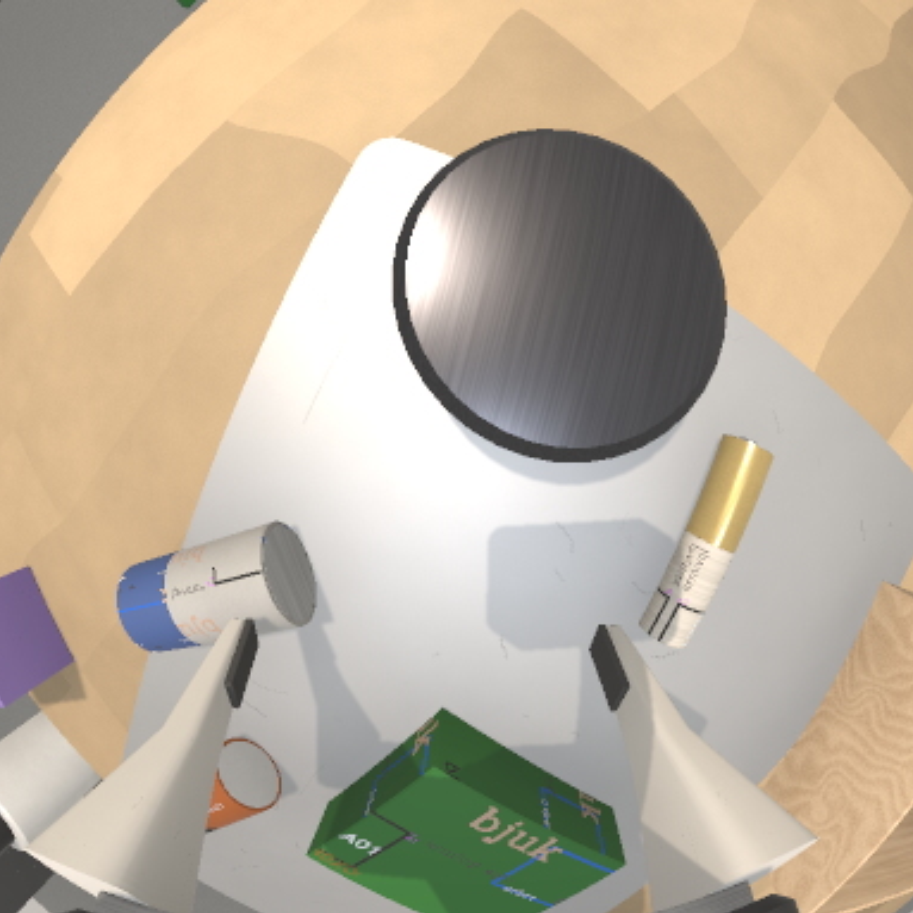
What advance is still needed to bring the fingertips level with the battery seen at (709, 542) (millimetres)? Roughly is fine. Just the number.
8

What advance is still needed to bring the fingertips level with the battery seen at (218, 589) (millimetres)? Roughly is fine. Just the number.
8

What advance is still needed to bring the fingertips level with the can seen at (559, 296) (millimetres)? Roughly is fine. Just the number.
18

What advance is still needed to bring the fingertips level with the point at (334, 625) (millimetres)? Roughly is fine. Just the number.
28

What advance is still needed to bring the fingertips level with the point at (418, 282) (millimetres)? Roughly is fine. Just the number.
24

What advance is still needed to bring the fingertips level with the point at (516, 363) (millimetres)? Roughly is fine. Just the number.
15

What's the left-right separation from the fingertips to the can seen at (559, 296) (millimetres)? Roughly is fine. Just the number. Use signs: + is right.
+27

